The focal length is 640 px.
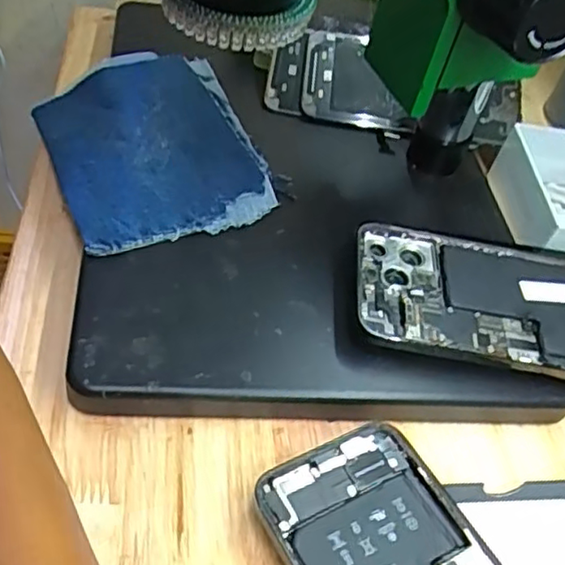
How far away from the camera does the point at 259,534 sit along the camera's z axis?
277 mm

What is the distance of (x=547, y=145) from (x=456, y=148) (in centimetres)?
7.8

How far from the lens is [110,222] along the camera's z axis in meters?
0.34

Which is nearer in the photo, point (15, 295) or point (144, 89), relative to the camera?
point (15, 295)

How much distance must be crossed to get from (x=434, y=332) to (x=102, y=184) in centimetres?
19.9

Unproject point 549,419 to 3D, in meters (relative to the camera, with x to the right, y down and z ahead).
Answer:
(0.135, 0.070, 0.338)

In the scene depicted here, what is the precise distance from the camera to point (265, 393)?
0.30m

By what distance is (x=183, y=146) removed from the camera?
401mm

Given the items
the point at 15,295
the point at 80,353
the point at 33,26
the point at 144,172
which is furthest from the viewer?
the point at 33,26

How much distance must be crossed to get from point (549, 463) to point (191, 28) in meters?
0.27

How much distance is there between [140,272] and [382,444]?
150mm

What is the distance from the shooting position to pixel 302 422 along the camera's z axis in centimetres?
31.7

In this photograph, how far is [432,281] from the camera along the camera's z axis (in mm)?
342

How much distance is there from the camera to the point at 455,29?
0.32 metres

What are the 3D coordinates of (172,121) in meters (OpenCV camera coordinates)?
(-0.072, -0.104, 0.417)

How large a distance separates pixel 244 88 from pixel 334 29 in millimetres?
76

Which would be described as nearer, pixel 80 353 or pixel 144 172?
pixel 80 353

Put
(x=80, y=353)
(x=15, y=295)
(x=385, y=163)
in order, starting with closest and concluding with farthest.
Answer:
(x=80, y=353) < (x=15, y=295) < (x=385, y=163)

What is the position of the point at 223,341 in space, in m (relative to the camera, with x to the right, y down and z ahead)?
(-0.029, 0.029, 0.313)

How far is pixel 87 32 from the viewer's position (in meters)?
0.51

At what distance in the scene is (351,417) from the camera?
31.8 cm

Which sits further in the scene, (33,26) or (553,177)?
(33,26)

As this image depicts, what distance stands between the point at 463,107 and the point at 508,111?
0.252 feet
